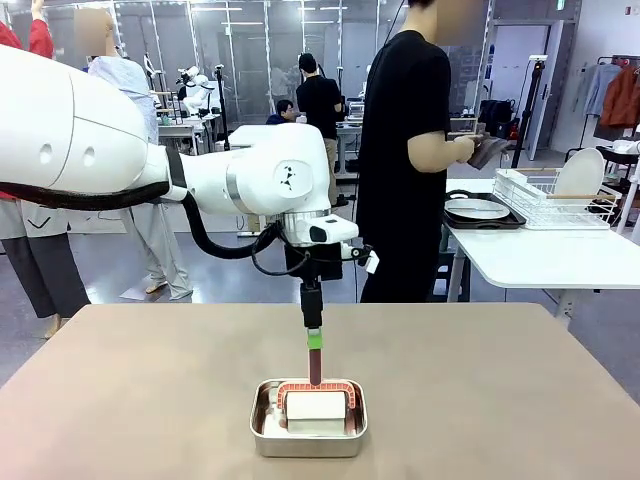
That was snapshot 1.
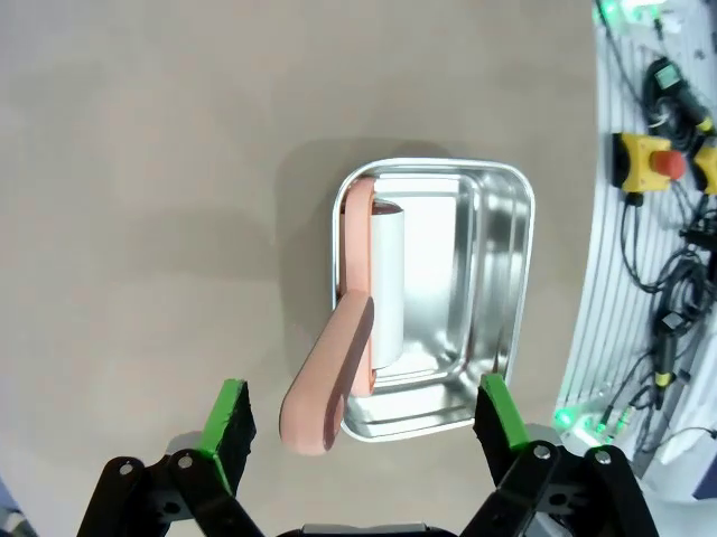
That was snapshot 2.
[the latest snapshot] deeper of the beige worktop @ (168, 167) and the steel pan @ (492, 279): the steel pan
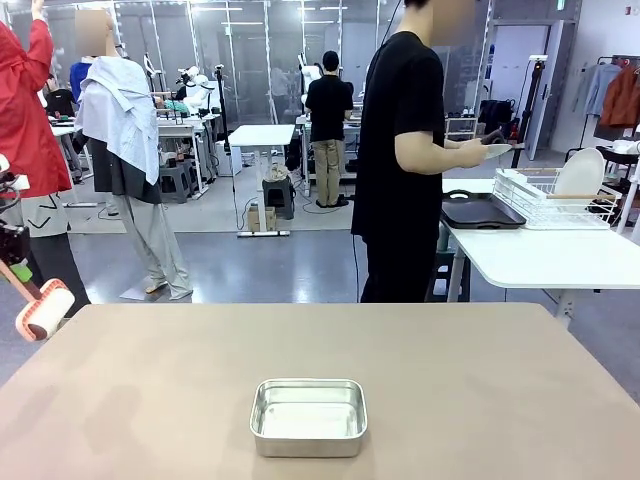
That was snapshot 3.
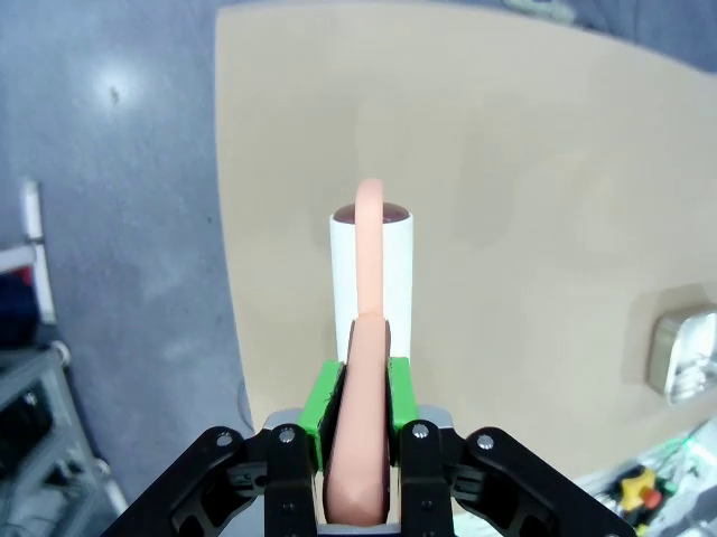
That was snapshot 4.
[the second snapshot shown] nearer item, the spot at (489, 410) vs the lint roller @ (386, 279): the spot at (489, 410)
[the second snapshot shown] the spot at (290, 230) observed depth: 26.4 cm
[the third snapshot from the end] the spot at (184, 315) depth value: 26.4 cm
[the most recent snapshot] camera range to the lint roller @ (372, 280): 17.8 cm
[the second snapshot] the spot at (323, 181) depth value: 25.9 cm
